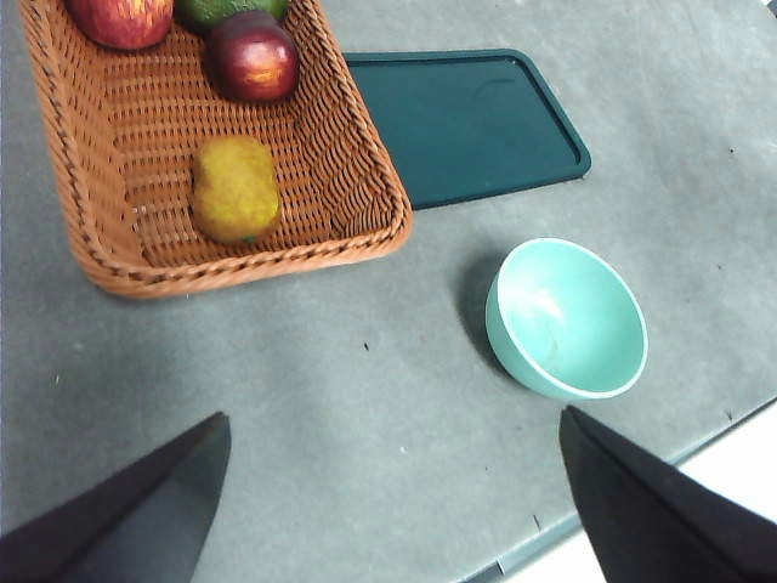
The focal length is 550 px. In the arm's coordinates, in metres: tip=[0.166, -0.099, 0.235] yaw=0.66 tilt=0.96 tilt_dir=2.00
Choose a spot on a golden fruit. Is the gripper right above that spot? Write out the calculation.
Golden fruit: at (233, 190)
Going straight down, the gripper lands at: (274, 555)
Gap right in the image: about -0.055 m
Gap up in the image: about 0.188 m
Image right, in the arm's axes = (cos(yaw), sin(yaw)) = (cos(0.66), sin(0.66)) = (0.790, 0.613)
Image up, in the arm's axes = (-sin(yaw), cos(yaw)) = (-0.613, 0.790)
Move = gap right * image right + gap up * image up = -0.055 * (0.790, 0.613) + 0.188 * (-0.613, 0.790) = (-0.159, 0.115) m
Target = tip + move = (0.166, -0.099) + (-0.159, 0.115) = (0.007, 0.016) m
Distance to move = sqrt((-0.159)^2 + 0.115^2) = 0.196 m
Lined up (within 0.02 m)? 0.196 >= 0.02, so no
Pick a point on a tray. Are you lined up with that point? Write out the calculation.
Tray: at (468, 122)
Going straight down, the gripper lands at: (274, 555)
Gap right in the image: about 0.134 m
Gap up in the image: about 0.371 m
Image right, in the arm's axes = (cos(yaw), sin(yaw)) = (cos(0.66), sin(0.66)) = (0.790, 0.613)
Image up, in the arm's axes = (-sin(yaw), cos(yaw)) = (-0.613, 0.790)
Move = gap right * image right + gap up * image up = 0.134 * (0.790, 0.613) + 0.371 * (-0.613, 0.790) = (-0.122, 0.375) m
Target = tip + move = (0.166, -0.099) + (-0.122, 0.375) = (0.044, 0.276) m
Distance to move = sqrt((-0.122)^2 + 0.375^2) = 0.394 m
Lined up (within 0.02 m)? 0.394 >= 0.02, so no
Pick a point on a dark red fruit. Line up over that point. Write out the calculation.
Dark red fruit: at (253, 57)
Going straight down, the gripper lands at: (274, 555)
Gap right in the image: about -0.060 m
Gap up in the image: about 0.298 m
Image right, in the arm's axes = (cos(yaw), sin(yaw)) = (cos(0.66), sin(0.66)) = (0.790, 0.613)
Image up, in the arm's axes = (-sin(yaw), cos(yaw)) = (-0.613, 0.790)
Move = gap right * image right + gap up * image up = -0.060 * (0.790, 0.613) + 0.298 * (-0.613, 0.790) = (-0.230, 0.199) m
Target = tip + move = (0.166, -0.099) + (-0.230, 0.199) = (-0.064, 0.100) m
Distance to move = sqrt((-0.230)^2 + 0.199^2) = 0.304 m
Lined up already (within 0.02 m)? 0.304 >= 0.02, so no
